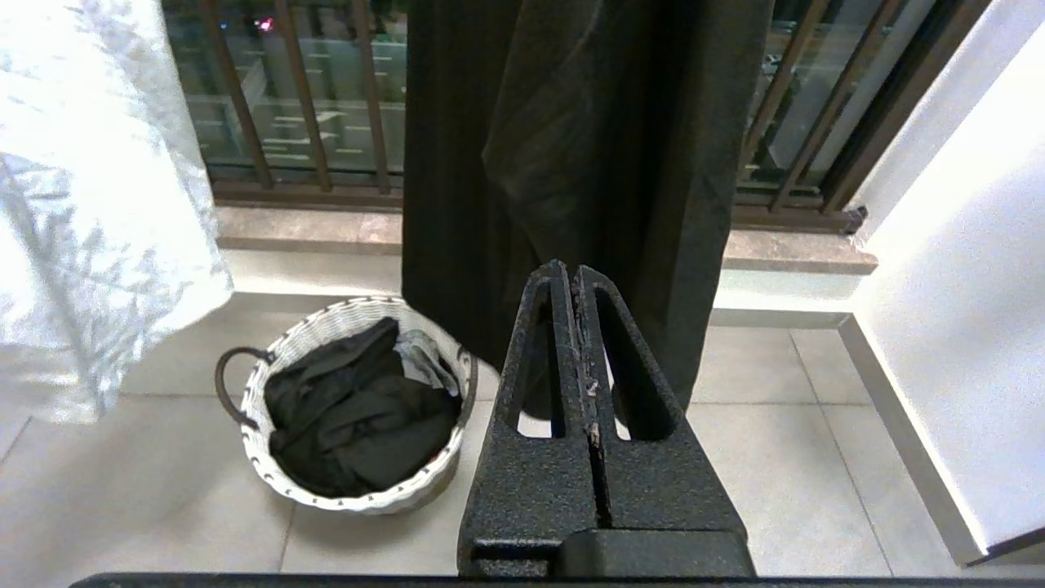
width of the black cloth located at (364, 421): 24.9 cm
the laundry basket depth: 96.3 cm
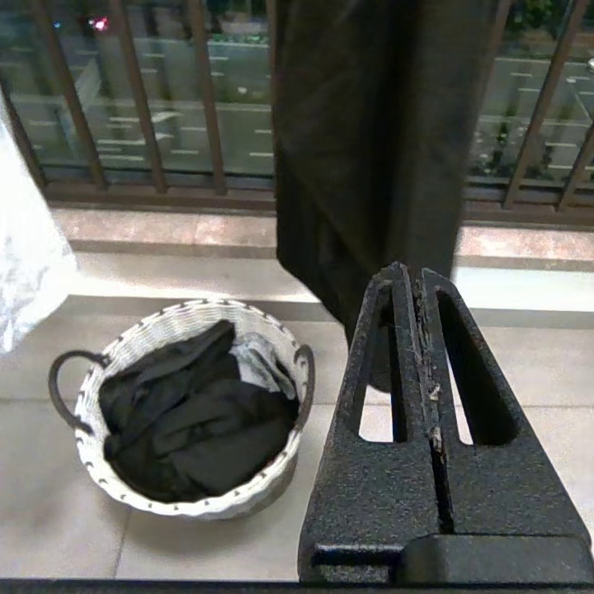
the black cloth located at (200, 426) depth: 83.9 cm
